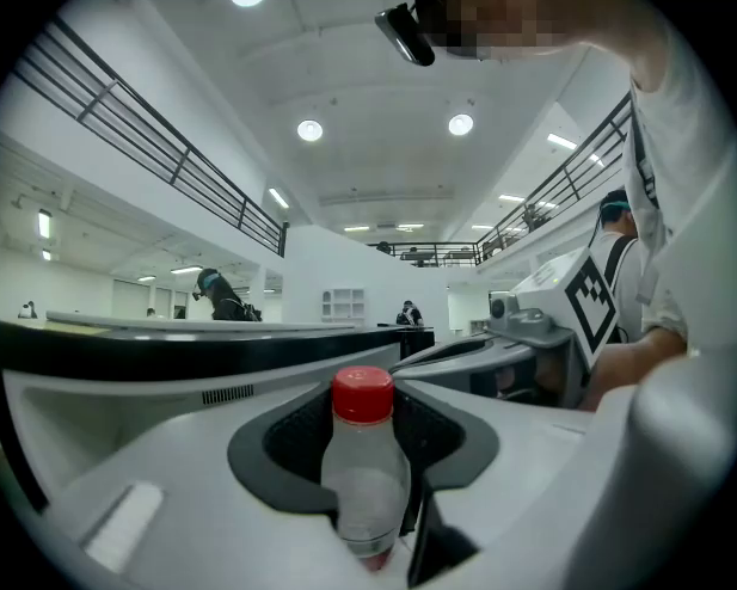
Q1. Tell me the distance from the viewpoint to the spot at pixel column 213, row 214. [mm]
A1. About 2123 millimeters.

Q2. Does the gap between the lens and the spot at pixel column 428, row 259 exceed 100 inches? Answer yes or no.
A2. Yes.

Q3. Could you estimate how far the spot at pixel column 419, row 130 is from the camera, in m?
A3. It's about 3.555 meters away.

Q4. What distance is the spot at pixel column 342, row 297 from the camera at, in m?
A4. I'd say 4.022 meters.

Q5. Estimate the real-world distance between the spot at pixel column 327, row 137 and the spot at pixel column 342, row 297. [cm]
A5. Estimated: 421.2 centimeters.

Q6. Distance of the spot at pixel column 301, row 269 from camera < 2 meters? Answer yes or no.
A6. No.

